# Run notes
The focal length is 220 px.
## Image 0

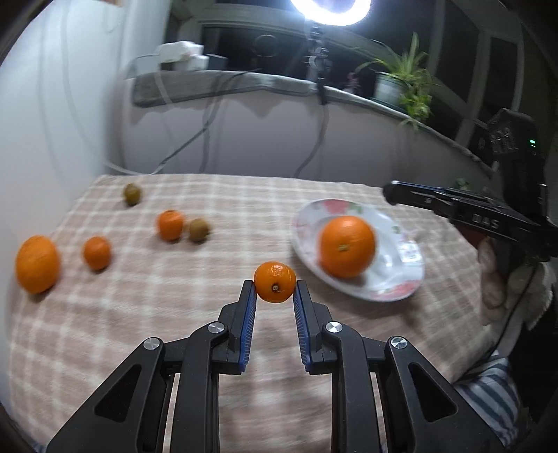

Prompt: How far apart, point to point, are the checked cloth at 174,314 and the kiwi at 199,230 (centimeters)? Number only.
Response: 10.2

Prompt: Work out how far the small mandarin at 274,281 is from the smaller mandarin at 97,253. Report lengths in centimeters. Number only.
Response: 19.9

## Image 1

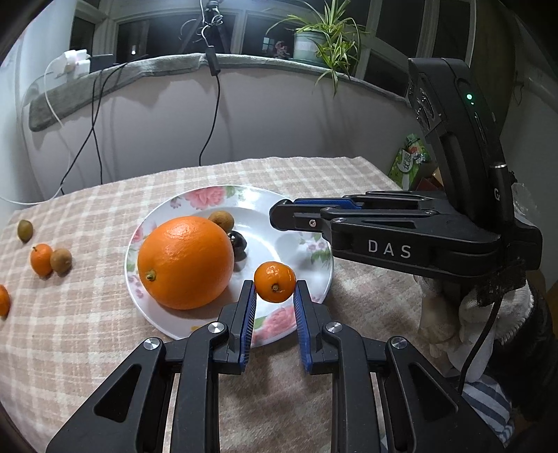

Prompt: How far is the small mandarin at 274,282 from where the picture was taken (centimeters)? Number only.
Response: 11.1

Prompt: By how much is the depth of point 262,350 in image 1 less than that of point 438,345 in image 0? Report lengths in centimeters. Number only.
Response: 2.7

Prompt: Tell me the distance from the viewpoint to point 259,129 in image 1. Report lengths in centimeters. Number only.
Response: 47.3

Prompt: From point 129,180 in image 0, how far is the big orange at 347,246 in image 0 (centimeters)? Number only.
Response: 37.4

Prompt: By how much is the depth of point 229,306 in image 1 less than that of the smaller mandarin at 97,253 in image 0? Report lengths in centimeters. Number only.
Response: 7.6

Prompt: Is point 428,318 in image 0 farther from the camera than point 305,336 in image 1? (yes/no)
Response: Yes.

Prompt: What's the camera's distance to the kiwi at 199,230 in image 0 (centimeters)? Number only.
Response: 23.6

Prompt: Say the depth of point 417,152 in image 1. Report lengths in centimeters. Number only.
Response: 62.5

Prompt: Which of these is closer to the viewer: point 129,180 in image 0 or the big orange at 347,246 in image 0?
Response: big orange at 347,246 in image 0

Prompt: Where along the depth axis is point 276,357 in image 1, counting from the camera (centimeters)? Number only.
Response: 13.7

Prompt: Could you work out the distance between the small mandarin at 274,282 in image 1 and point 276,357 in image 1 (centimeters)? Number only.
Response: 7.0

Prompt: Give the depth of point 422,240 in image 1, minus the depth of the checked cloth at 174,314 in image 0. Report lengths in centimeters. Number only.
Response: -10.1

